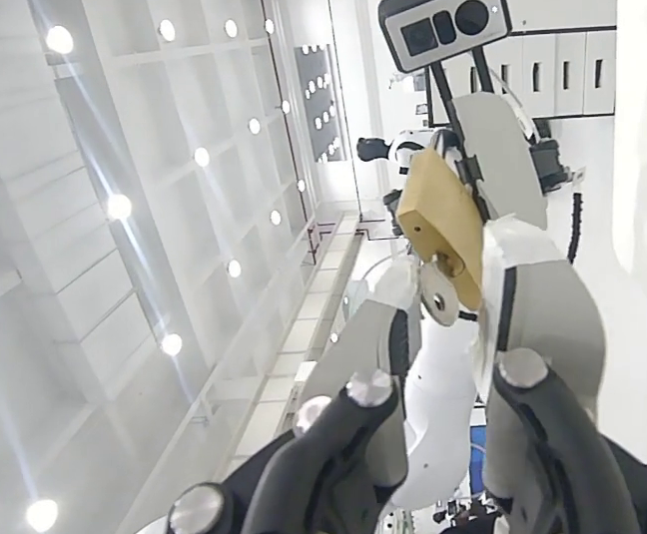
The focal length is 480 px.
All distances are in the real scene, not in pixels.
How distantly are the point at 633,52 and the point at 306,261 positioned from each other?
20.839 ft

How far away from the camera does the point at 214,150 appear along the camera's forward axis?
5.55 m

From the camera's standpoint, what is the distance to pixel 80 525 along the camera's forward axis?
3.90 m

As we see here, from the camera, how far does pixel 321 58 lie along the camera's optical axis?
6.20 meters

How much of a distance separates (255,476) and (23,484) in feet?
14.16

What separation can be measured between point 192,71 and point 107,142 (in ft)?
4.65

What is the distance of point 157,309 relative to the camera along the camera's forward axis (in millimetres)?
4718

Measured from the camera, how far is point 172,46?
5.04m

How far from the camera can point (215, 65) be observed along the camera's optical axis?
18.499 feet

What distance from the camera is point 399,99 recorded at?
5850mm

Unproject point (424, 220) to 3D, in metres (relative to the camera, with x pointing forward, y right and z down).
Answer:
(0.130, 0.029, -0.013)

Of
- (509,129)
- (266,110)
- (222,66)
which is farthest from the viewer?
(266,110)

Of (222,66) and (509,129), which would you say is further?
(222,66)

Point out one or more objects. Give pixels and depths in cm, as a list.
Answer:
- brass lock (442, 216): 13.5 cm
- key (438, 298): 14.0 cm

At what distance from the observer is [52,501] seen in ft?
12.28

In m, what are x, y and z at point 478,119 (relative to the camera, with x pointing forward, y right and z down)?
(0.168, 0.058, -0.055)

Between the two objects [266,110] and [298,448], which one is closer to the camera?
[298,448]

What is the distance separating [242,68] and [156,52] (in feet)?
4.76
